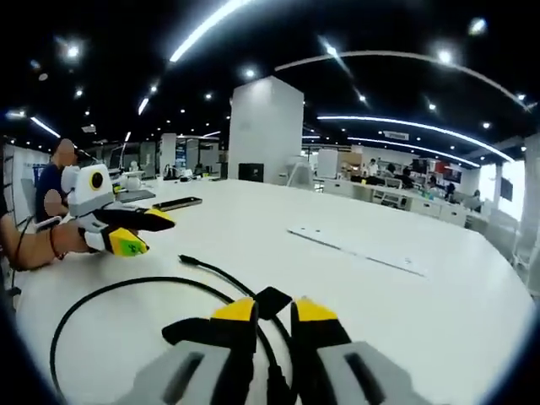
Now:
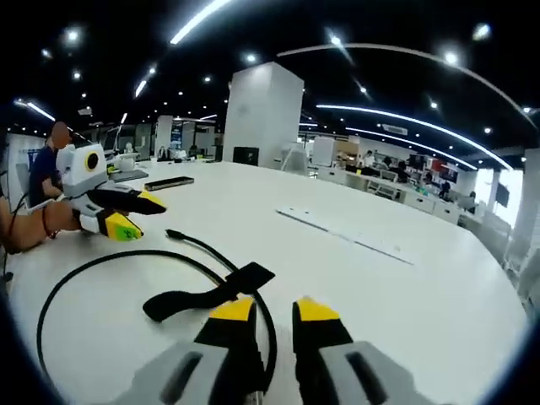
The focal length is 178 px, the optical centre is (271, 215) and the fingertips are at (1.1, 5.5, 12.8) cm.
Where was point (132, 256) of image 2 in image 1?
[147, 283]
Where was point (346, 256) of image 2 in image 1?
[358, 272]
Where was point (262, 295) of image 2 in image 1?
[281, 319]
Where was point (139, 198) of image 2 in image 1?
[146, 214]
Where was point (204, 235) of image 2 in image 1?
[219, 261]
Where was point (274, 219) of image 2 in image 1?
[285, 240]
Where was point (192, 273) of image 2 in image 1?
[209, 299]
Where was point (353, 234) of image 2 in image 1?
[365, 251]
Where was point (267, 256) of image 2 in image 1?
[283, 280]
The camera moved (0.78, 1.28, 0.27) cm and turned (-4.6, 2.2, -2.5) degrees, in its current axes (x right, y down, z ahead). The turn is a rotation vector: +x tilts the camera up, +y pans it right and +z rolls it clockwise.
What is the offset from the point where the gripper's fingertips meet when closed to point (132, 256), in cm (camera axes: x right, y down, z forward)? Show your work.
In image 1: (147, 283)
Lens distortion: too large to triangulate
Depth ≈ 17.0 cm
Right of the camera ≈ -17.6 cm
Down from the camera ≈ 5.2 cm
From the fingertips = (right, down, depth) - fingertips = (-17.6, 5.2, 17.0) - (1.1, 5.5, 12.8) = (-18.7, -0.3, 4.2) cm
If I closed now, would that point be between the fingertips? no
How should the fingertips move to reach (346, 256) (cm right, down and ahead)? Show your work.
In image 1: (358, 272)
Lens distortion: too large to triangulate
Depth ≈ 24.0 cm
Right of the camera ≈ 10.9 cm
Down from the camera ≈ 5.9 cm
From the fingertips = (right, down, depth) - fingertips = (10.9, 5.9, 24.0) - (1.1, 5.5, 12.8) = (9.8, 0.4, 11.2) cm
If I closed now, would that point be between the fingertips? no
